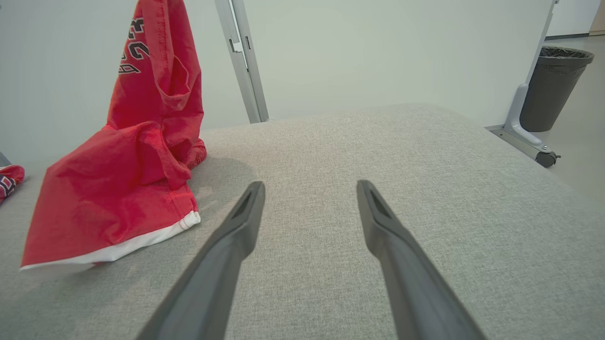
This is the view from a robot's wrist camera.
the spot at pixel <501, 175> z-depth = 25 cm
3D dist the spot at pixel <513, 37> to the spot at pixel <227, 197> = 97 cm
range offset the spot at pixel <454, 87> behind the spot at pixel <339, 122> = 37 cm
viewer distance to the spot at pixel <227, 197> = 27 cm
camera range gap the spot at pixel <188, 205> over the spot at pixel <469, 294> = 8 cm
